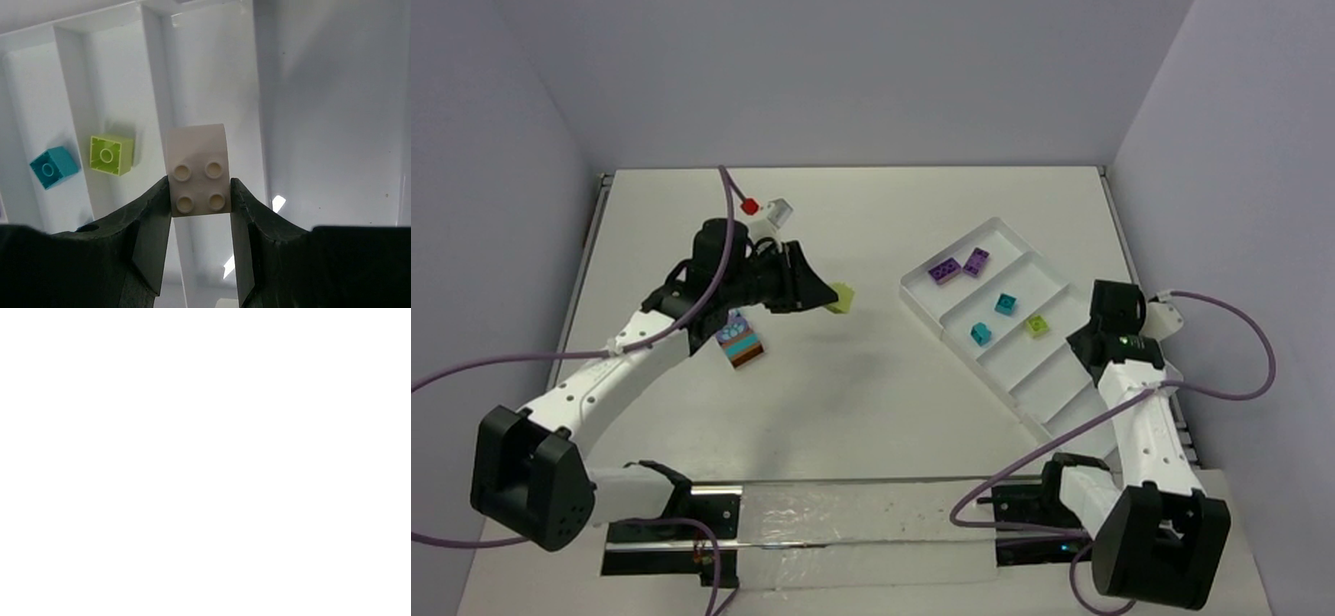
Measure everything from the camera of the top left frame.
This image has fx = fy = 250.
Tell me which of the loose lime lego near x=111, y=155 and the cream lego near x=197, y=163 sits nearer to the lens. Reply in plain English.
Going with the cream lego.
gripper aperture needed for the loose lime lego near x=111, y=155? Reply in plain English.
Looks like 3.8cm.
